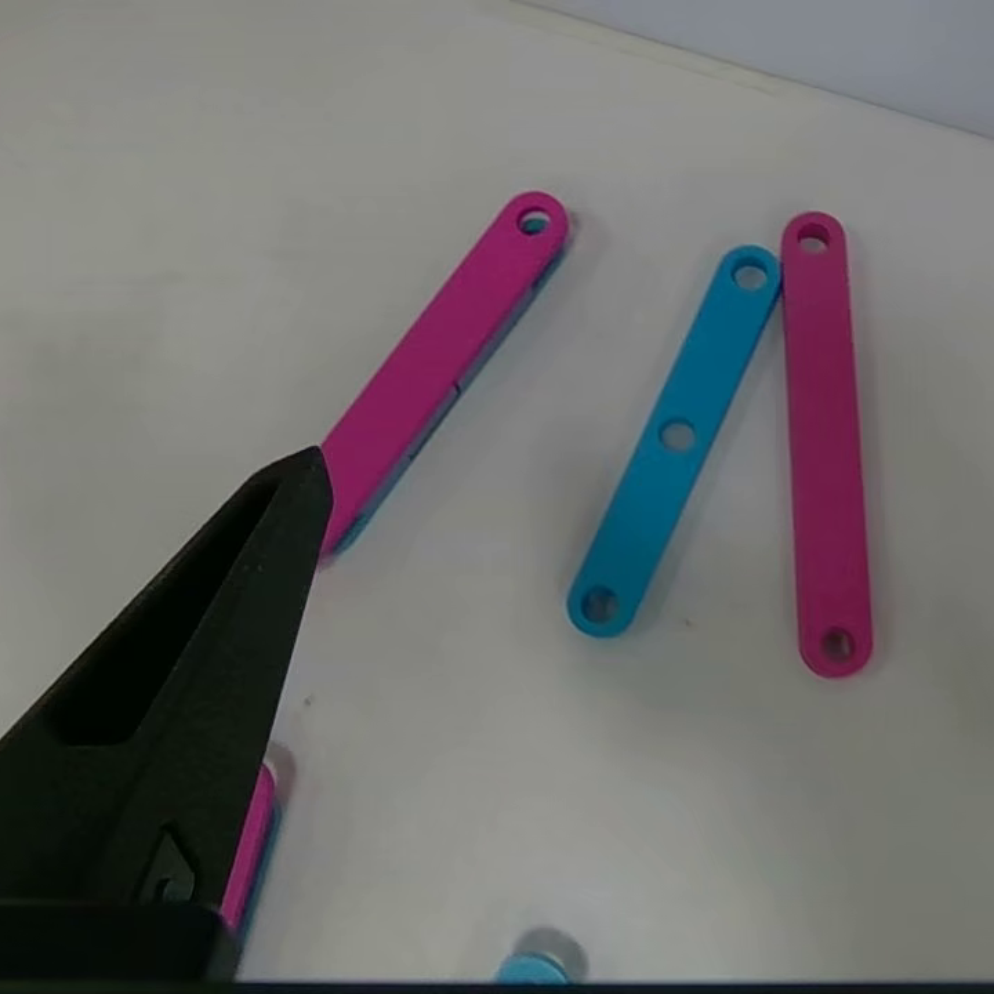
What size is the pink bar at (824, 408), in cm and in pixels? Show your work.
Actual span ≈ 12.7 cm
Opposite edges: (815, 212), (838, 677)
Span in the image = √((838 − 815)² + (677 − 212)²) = 466 px
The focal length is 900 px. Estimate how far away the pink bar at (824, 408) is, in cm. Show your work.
Distance = focal length × actual span ÷ span in the image = 900 × 12.7 ÷ 466 = 24.5 cm
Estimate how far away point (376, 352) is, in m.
0.27
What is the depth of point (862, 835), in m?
0.22
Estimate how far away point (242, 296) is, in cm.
27.4
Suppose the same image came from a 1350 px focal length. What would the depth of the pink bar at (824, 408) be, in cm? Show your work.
Distance = focal length × actual span ÷ span in the image = 1350 × 12.7 ÷ 466 = 36.8 cm
